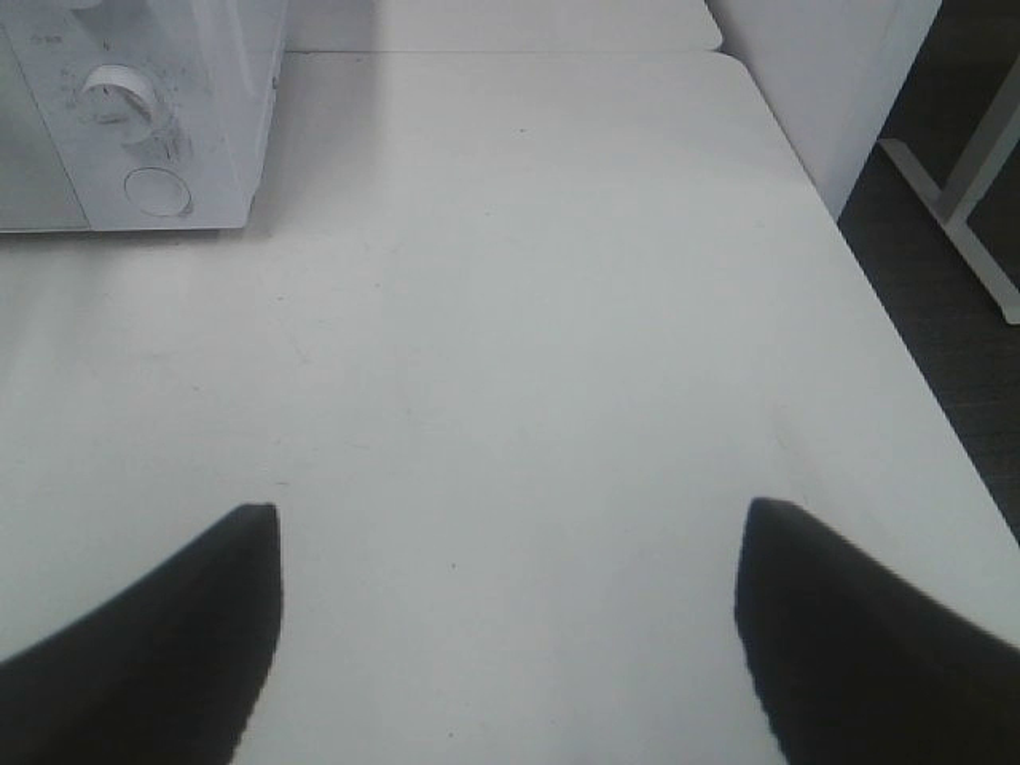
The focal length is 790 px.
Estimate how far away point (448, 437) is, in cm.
42.6
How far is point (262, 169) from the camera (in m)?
0.57
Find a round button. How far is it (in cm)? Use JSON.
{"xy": [156, 192], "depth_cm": 47.3}
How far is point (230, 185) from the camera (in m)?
0.48
